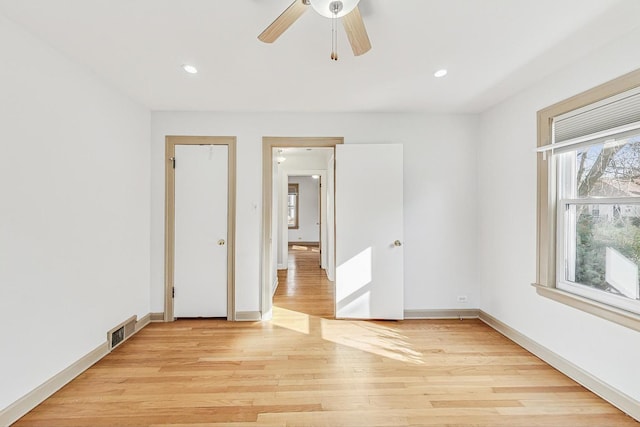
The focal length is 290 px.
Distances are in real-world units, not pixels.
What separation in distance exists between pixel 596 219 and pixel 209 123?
3604 mm

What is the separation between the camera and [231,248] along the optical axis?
323 centimetres

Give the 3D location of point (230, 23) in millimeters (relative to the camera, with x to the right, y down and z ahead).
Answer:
(-537, -1141, 1726)

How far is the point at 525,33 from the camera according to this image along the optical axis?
1809 mm

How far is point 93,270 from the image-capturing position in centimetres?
238

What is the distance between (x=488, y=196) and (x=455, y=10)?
213 centimetres

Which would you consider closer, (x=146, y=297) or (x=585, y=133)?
(x=585, y=133)

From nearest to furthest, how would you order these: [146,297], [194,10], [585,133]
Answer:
[194,10]
[585,133]
[146,297]

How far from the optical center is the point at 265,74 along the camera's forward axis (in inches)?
92.8

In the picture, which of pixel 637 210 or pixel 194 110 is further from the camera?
pixel 194 110

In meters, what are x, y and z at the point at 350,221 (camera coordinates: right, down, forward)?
(0.34, 0.09, 3.24)

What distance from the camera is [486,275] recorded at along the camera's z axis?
3.22 m

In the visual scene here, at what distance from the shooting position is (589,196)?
2.15m

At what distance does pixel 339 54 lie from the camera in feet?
6.74

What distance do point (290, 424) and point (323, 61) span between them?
7.98ft

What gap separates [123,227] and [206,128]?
1.33 meters

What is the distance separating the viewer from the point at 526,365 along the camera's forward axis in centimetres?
232

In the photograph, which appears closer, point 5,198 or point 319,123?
point 5,198

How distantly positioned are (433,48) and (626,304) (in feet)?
6.90

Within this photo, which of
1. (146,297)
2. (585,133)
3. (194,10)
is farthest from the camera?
(146,297)

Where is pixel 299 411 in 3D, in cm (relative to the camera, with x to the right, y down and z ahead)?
(-13, 123, 179)

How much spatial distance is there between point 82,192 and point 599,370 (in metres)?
3.97

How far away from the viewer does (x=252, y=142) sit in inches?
128
